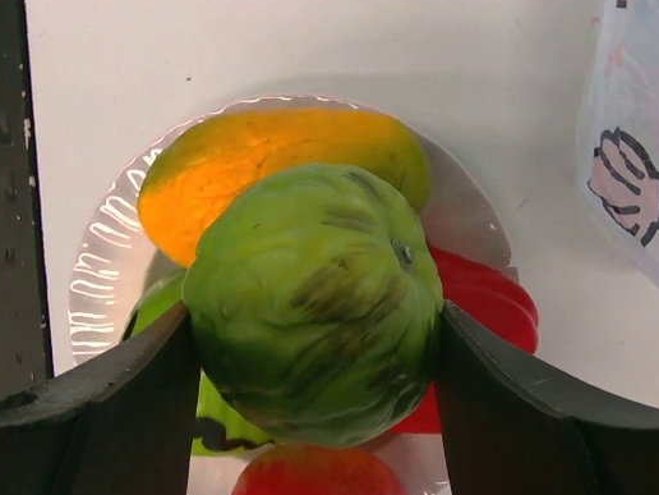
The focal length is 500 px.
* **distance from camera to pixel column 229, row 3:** 0.249 m
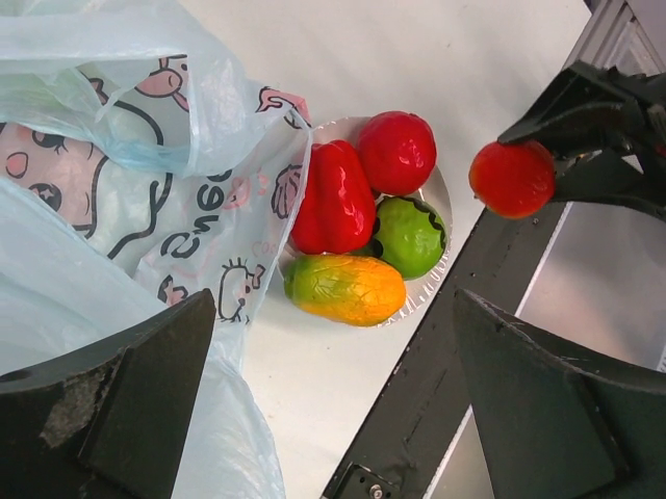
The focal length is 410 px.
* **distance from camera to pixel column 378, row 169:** 0.356 m
